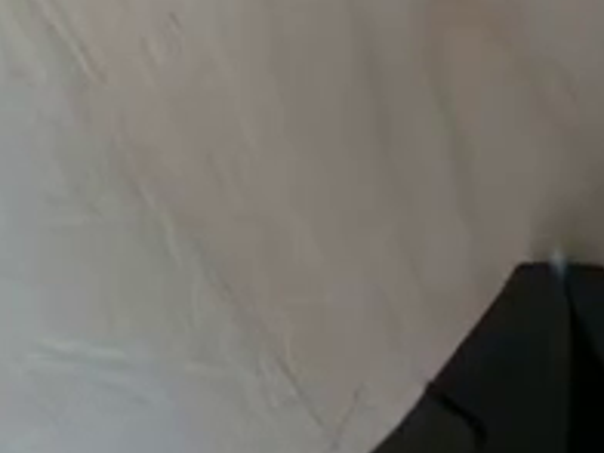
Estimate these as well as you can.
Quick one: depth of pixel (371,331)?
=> Looks like 103 millimetres.
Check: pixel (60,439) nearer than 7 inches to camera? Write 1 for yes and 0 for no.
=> 1
